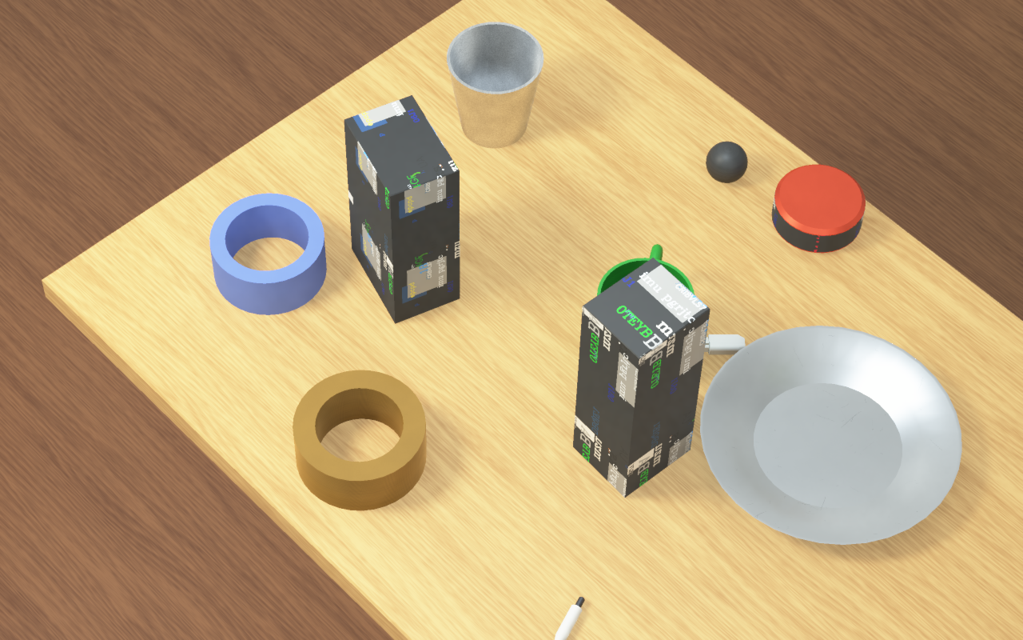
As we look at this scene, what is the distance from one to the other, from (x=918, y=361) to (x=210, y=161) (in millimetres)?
1253

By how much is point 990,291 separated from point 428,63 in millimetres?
957

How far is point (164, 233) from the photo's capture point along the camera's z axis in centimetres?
222.3

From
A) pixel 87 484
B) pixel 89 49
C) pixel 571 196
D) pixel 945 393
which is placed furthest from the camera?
pixel 89 49

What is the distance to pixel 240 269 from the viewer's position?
2.140 metres

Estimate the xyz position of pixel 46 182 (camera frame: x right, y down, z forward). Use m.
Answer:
(-0.600, -0.178, 3.066)

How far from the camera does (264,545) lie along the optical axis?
2.753 m

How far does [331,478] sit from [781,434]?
1.315 ft

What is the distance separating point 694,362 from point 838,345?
0.221m

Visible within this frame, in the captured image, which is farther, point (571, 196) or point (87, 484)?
point (87, 484)

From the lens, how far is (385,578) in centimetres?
201.0

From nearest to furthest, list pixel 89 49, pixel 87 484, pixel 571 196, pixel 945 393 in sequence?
1. pixel 945 393
2. pixel 571 196
3. pixel 87 484
4. pixel 89 49

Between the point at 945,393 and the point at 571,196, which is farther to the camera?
the point at 571,196

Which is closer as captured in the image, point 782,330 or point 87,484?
point 782,330

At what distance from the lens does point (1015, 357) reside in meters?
2.156

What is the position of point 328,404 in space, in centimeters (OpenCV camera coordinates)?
(-15.9, 7.3, 206.3)

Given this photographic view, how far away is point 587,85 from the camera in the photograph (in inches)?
92.16

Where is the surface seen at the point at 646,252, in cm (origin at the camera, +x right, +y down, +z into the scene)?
(12.6, -6.3, 221.9)

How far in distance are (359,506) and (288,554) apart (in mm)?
723

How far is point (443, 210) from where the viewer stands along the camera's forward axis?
2.067 m

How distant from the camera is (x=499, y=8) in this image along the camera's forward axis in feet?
7.874

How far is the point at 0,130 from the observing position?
3.116 meters

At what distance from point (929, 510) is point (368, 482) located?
1.572ft
